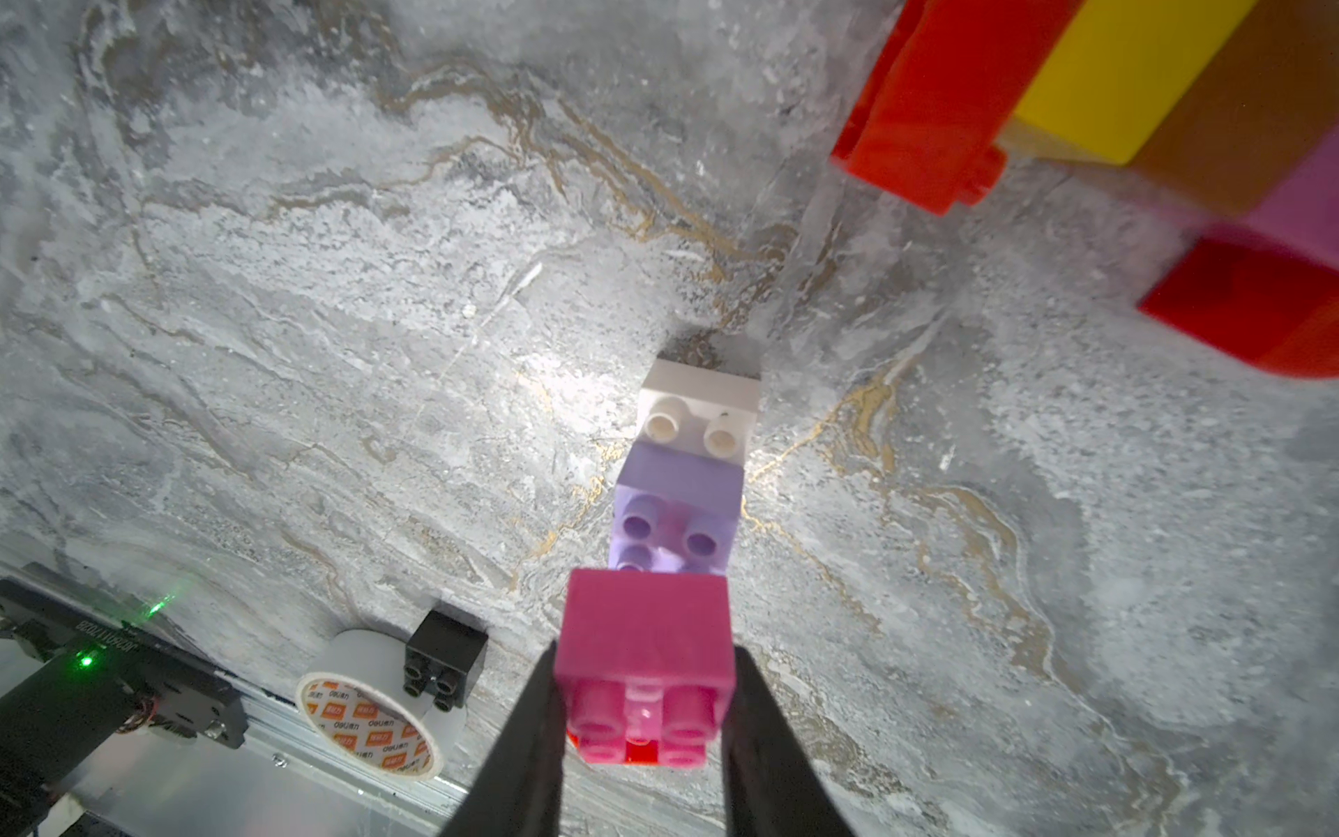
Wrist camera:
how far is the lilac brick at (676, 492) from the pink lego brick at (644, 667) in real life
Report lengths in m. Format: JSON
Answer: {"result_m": 0.047}
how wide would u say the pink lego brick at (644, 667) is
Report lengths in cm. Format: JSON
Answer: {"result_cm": 3.1}
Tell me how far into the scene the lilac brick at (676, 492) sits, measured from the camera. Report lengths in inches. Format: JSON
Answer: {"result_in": 4.7}
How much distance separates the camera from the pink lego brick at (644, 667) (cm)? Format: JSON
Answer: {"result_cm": 7.9}
